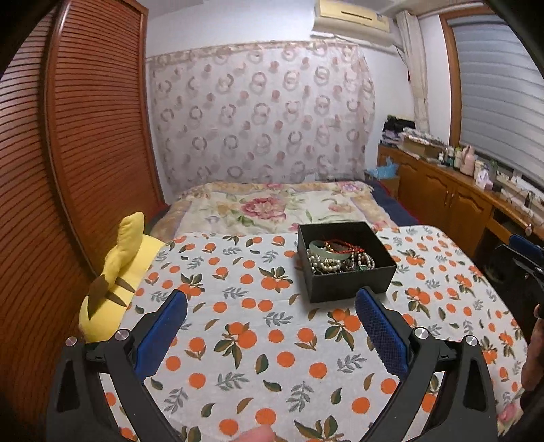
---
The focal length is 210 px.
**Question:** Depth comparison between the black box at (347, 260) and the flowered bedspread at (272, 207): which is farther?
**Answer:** flowered bedspread

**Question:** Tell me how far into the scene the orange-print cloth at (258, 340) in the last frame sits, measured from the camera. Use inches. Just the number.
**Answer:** 9

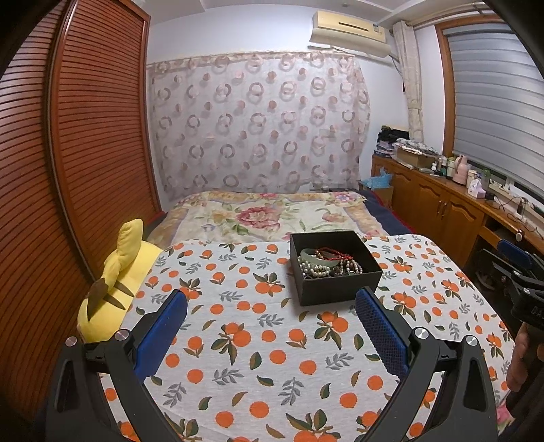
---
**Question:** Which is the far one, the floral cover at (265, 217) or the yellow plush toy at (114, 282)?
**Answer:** floral cover

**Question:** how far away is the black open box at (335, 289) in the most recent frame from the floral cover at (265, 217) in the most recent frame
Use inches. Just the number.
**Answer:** 38

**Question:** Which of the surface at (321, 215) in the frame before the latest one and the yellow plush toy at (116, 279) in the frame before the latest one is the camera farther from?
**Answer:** surface at (321, 215) in the frame before the latest one

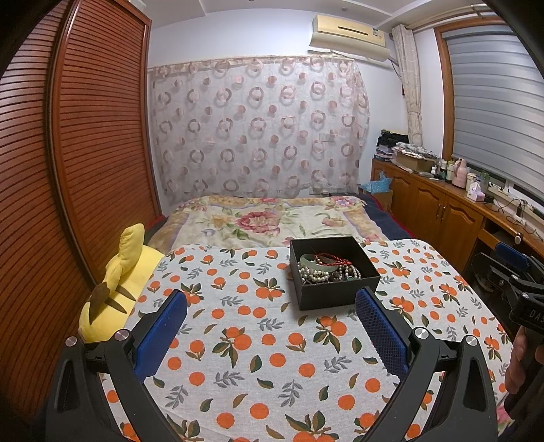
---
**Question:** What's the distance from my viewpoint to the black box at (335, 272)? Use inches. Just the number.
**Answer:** 15

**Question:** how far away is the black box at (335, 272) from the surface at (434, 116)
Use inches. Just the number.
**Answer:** 88

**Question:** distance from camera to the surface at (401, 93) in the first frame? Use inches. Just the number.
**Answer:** 66

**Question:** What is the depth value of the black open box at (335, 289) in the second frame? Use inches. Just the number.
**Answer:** 11

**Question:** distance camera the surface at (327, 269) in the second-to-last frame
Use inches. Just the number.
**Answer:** 14

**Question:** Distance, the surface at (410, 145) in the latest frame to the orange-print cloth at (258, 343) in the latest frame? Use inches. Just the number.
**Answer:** 84

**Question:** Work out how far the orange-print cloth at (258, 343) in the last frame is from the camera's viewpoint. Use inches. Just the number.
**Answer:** 10

